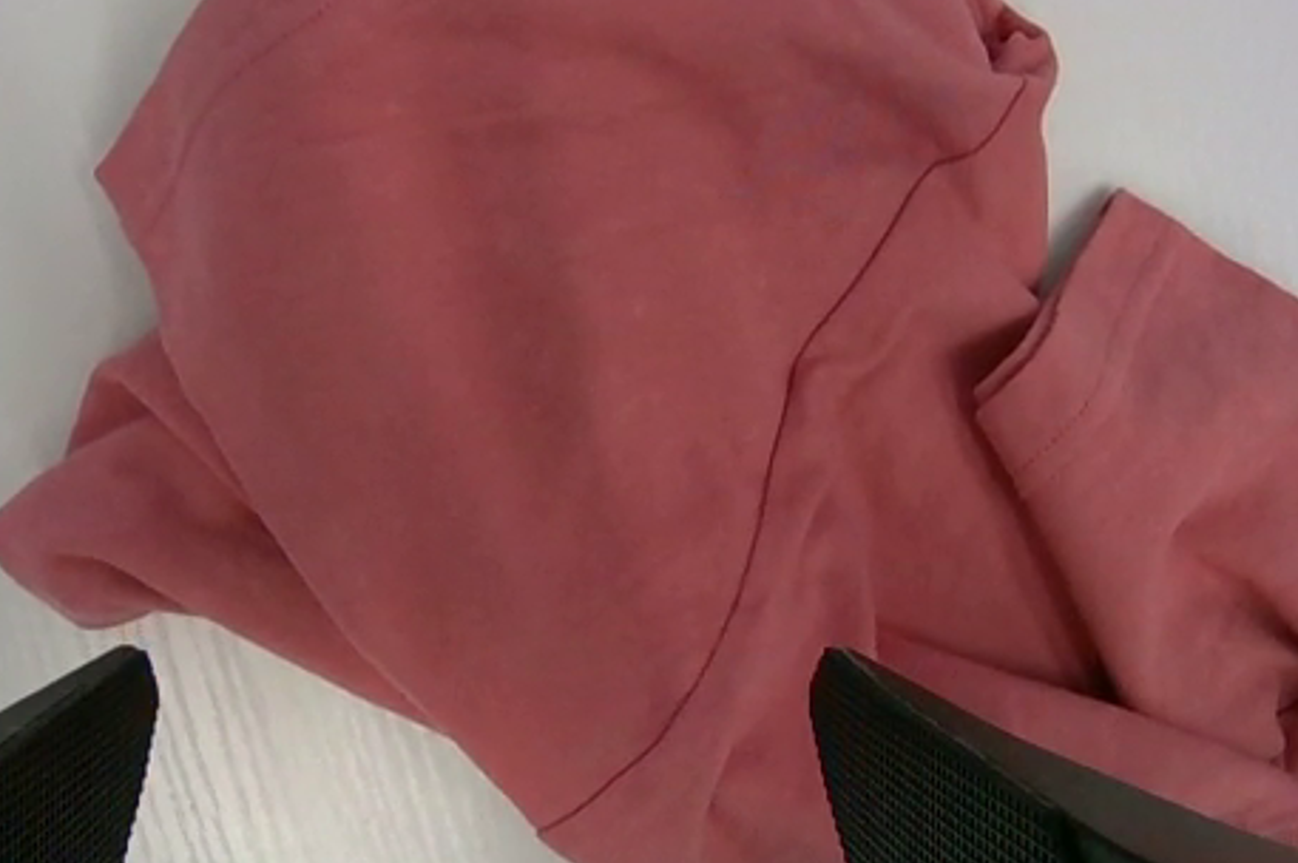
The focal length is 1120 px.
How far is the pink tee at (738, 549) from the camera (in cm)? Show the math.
Physical span ≈ 21.5 cm
Edges: (575, 860), (1021, 14)
Span in pixels = √((1021 − 575)² + (860 − 14)²) = 956 px
Distance from the camera = focal length × physical span ÷ span in pixels = 1120 × 21.5 ÷ 956 = 25.2 cm
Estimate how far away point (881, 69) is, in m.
0.23
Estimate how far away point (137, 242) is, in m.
0.24
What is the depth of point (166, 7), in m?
0.24
